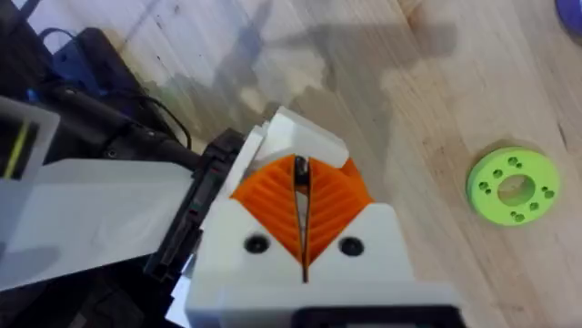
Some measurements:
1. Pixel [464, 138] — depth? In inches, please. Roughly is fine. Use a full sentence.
Looking through the camera, pixel [464, 138] is about 14 inches away.
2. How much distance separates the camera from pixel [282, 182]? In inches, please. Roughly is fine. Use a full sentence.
Pixel [282, 182] appears at a camera distance of 6 inches.
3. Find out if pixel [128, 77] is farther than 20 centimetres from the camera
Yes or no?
yes
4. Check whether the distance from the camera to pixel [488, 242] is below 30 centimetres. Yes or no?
no
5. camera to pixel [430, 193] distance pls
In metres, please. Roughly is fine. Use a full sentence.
The estimated depth of pixel [430, 193] from the camera is 0.39 metres.
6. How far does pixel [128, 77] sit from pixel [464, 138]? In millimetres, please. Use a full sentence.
distance from pixel [464, 138] to pixel [128, 77] is roughly 376 millimetres
